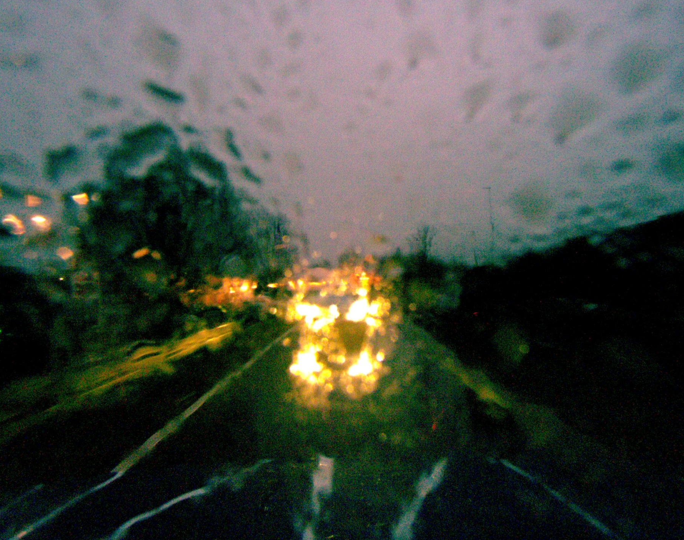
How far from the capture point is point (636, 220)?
1370 cm

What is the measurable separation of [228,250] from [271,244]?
11.6m

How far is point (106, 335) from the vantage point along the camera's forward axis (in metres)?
25.6

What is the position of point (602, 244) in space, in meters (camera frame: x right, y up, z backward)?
(11.44, 1.07, -15.83)

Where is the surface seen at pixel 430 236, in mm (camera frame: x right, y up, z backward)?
(3794, 1430, -15201)

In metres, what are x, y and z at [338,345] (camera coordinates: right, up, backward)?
(-0.12, -2.09, -9.45)

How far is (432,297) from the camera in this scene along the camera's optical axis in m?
15.0

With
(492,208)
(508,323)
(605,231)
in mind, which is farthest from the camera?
(492,208)

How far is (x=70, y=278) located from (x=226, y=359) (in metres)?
19.0

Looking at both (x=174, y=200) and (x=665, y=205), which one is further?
(x=665, y=205)

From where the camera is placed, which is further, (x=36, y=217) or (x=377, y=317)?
(x=377, y=317)

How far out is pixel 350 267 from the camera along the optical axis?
4683 centimetres

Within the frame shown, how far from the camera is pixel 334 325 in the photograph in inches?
375

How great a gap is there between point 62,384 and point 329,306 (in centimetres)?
723

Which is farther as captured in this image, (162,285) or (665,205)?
(665,205)

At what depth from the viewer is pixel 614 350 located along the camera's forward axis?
49.2ft

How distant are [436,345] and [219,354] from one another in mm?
5259

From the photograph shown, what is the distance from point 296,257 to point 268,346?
13.8 meters

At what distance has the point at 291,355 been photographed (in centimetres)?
799

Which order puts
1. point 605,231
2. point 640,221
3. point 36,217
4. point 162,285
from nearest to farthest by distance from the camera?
point 162,285 < point 640,221 < point 605,231 < point 36,217

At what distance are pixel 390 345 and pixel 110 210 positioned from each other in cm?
833

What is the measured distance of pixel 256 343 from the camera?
9.82 metres

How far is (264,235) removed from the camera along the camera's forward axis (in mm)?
22570
